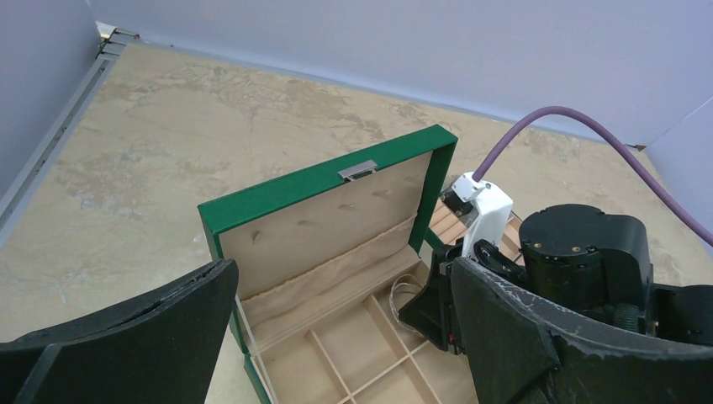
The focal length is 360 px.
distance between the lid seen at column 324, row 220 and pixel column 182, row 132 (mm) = 335
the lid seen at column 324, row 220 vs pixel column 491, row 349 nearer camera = pixel column 491, row 349
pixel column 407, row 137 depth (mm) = 319
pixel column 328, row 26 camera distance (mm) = 623
